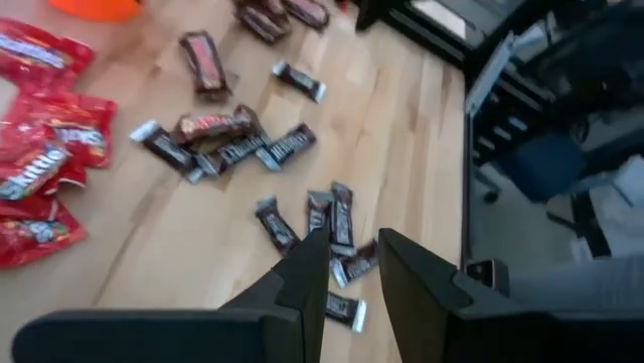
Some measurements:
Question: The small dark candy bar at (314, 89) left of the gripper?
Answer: yes

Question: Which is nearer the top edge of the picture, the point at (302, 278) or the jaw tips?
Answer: the jaw tips

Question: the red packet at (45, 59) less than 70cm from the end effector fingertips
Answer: yes

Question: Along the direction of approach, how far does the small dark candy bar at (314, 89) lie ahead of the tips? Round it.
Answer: 37cm

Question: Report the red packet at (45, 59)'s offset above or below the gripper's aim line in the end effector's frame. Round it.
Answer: up by 6cm

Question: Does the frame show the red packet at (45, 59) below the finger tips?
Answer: no

